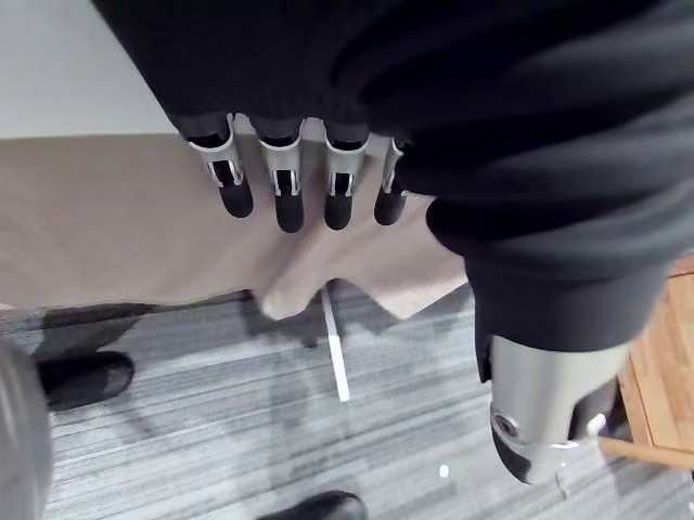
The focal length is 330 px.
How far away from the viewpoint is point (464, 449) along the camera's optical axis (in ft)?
2.01

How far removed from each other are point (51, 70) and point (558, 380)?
0.481ft

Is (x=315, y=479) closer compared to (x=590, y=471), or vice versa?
(x=315, y=479)

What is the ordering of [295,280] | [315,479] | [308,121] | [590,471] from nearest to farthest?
[308,121] → [295,280] → [315,479] → [590,471]

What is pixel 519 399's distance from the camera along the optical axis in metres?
0.07

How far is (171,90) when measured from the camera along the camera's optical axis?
7.4 centimetres

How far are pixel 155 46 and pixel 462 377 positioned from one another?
2.226 feet

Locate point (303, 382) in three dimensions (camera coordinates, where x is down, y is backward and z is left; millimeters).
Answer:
(183, -529, 83)

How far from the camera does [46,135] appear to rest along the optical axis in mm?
103

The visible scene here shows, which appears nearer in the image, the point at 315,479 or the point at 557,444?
the point at 557,444

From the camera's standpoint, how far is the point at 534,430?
3.00 inches

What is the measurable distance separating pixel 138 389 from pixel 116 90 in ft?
1.57

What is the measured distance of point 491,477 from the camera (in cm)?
62.2

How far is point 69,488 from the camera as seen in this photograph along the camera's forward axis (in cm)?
41.3

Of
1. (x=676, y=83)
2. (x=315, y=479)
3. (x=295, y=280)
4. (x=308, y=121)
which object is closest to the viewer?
(x=676, y=83)

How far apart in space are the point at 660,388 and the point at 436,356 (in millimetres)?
545

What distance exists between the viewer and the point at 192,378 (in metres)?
0.48

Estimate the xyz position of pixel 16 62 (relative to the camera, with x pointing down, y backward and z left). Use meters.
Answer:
(-0.054, -0.083, 0.088)

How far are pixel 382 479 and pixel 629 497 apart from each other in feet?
2.09

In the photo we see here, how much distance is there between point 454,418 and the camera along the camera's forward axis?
61.6cm

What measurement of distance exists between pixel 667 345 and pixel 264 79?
965 mm

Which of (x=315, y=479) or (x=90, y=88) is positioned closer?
(x=90, y=88)

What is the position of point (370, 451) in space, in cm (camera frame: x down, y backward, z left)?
(30.2, -54.6, -2.7)
